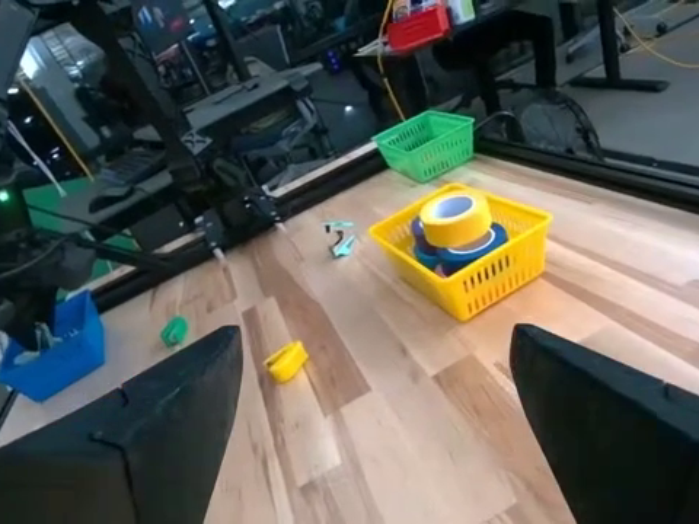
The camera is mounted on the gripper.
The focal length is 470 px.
1. What's the camera's distance to point (472, 288)? Tell me briefly.
Roughly 38.7 centimeters.
2. What is the direct line distance between point (325, 483) and point (551, 286)? Tell me briefly.
About 24.3 centimeters, straight-line.
3. Give me the range from the camera to point (551, 286). Tell me briefly.
40.4 centimeters from the camera.
